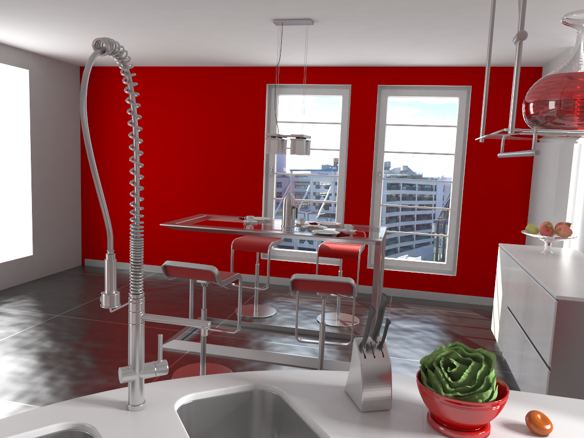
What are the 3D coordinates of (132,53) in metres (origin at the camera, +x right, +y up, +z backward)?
(-1.74, 1.80, -5.51)

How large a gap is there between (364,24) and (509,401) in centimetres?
320

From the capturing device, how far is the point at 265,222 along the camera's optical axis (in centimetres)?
425

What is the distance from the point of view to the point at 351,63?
5.51m

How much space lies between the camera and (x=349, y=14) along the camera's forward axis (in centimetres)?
367

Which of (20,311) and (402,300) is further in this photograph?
(402,300)

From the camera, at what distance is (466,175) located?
5567 mm

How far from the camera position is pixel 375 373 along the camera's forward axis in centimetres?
138

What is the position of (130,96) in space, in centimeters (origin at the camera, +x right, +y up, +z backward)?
(-39, 29, -122)

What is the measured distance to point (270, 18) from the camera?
12.7ft

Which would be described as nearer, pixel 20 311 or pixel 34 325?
pixel 34 325

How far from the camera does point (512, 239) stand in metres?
5.54

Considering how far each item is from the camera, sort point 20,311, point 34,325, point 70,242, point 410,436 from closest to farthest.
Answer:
point 410,436
point 34,325
point 20,311
point 70,242

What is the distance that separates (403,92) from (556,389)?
3803 millimetres

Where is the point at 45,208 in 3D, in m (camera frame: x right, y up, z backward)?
(-2.95, 0.13, -6.06)

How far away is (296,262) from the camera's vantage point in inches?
241

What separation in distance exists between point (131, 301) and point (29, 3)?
3.39 meters

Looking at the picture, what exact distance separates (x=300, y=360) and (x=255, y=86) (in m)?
3.45

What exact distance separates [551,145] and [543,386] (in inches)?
108

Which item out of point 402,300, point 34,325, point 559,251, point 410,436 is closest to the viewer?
point 410,436

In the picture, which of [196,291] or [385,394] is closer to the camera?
[385,394]

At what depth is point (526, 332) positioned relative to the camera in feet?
10.7

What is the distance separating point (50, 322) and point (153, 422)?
3.75m
